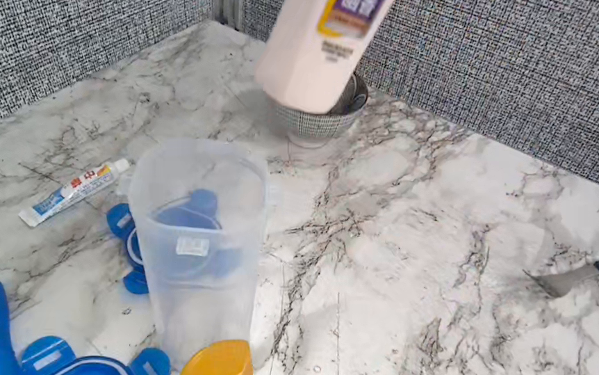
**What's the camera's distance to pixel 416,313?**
around 15.1 inches

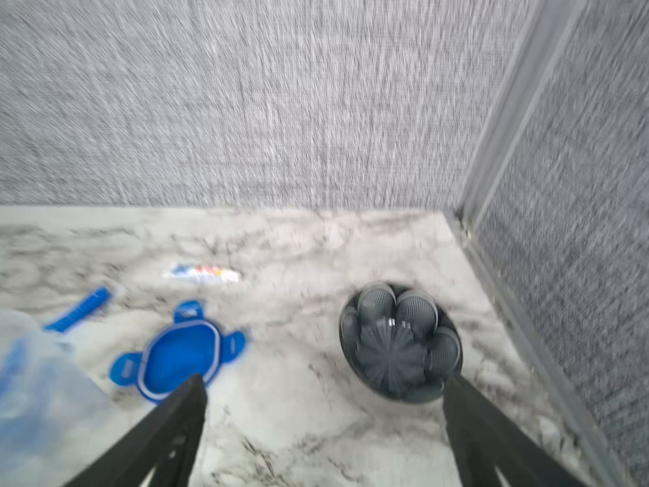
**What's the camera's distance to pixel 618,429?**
around 11.4 inches

